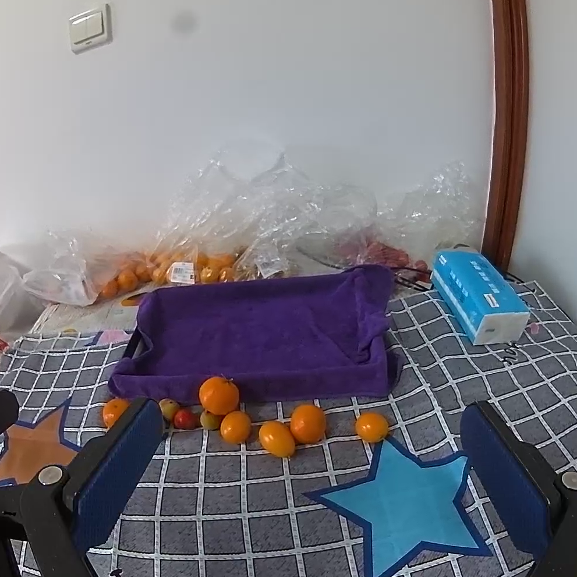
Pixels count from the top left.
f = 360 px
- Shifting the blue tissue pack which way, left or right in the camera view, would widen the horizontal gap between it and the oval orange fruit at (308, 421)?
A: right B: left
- A
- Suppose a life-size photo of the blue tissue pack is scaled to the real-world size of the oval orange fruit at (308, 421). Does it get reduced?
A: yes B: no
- A
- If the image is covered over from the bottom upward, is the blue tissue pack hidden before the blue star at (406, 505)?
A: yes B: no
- B
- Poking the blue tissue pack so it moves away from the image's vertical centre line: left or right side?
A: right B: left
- B
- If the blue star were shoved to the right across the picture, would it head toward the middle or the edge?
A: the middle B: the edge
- B
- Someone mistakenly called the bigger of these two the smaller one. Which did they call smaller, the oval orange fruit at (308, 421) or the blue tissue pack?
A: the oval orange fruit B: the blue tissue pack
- B
